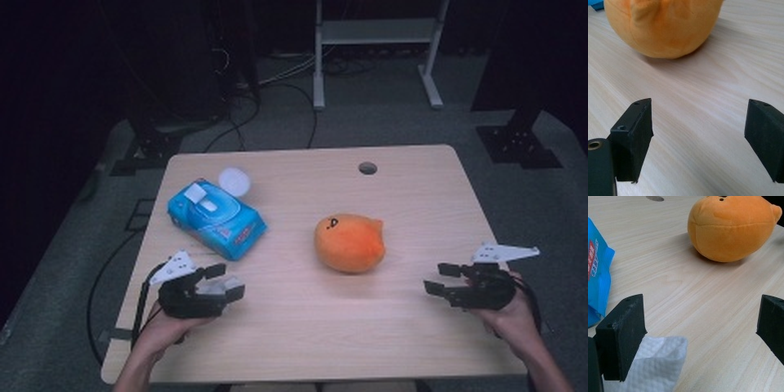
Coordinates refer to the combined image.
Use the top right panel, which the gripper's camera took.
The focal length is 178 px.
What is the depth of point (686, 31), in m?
0.18
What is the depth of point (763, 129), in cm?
8.6
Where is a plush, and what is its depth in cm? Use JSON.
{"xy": [664, 24], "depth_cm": 17.0}
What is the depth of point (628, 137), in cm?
6.9
